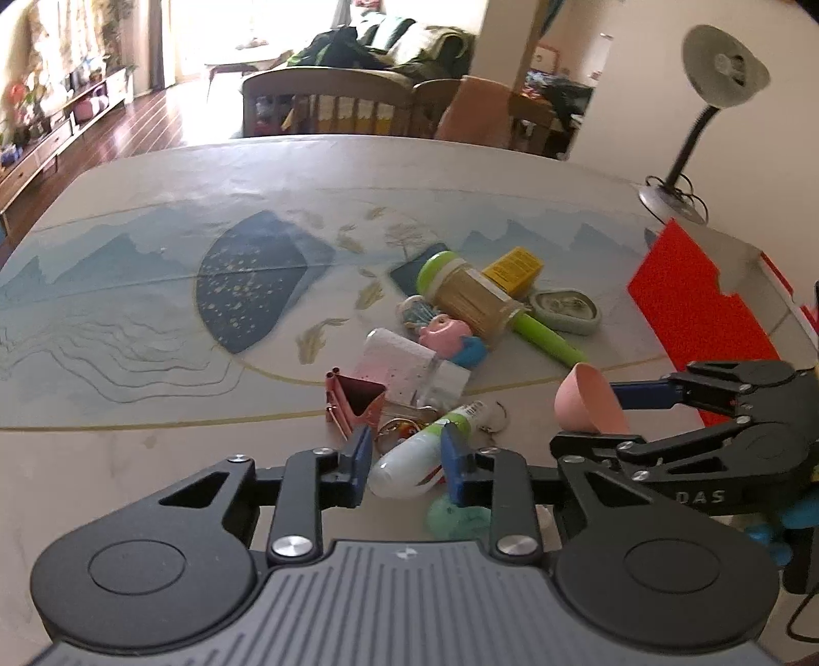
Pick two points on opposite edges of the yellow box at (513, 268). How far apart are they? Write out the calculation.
Actual size: about 3.7 cm
Endpoints: (500, 257), (532, 284)
Apparent size = sqrt((532 - 500)^2 + (284 - 257)^2) = 42 px
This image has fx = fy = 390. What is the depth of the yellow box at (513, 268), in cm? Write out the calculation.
Distance from the camera = focal length * actual size / apparent size = 390 * 3.7 / 42 = 34.4 cm
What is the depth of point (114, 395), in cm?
21.2
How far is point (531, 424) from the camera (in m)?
0.258
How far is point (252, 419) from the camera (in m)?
0.227
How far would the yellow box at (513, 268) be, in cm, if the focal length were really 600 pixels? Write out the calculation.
Distance from the camera = focal length * actual size / apparent size = 600 * 3.7 / 42 = 52.9 cm
